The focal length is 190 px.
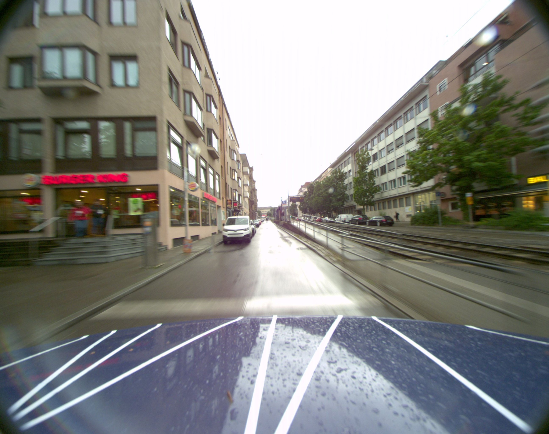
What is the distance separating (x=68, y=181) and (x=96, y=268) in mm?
5783

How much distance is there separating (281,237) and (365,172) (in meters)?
26.8

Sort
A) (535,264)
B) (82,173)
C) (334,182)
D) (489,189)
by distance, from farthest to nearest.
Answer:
(334,182) → (489,189) → (82,173) → (535,264)

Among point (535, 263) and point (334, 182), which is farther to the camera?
point (334, 182)

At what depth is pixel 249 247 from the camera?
11.3 metres

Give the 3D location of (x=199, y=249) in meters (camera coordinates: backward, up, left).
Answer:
(-10.49, -1.63, 4.15)

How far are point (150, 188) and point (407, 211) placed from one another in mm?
33421

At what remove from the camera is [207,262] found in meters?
7.69

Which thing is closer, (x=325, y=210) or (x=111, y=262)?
(x=111, y=262)

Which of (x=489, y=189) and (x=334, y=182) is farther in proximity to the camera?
(x=334, y=182)

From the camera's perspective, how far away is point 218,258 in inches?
328

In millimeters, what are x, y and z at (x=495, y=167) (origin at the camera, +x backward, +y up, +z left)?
(-13715, 3641, -15676)

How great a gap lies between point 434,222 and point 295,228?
49.0 ft

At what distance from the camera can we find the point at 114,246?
802 centimetres

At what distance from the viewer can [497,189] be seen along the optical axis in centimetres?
1705

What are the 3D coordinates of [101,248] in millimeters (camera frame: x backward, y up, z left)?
(-7791, -1180, 7028)

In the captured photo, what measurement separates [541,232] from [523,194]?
6662 millimetres

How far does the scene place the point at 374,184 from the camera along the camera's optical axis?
35.2 metres

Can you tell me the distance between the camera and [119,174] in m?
9.65

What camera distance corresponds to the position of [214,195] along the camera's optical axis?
63.4 ft

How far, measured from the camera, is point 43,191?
945 centimetres

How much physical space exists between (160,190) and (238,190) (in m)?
22.5

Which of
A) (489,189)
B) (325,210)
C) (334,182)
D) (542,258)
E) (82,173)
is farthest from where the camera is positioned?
(325,210)
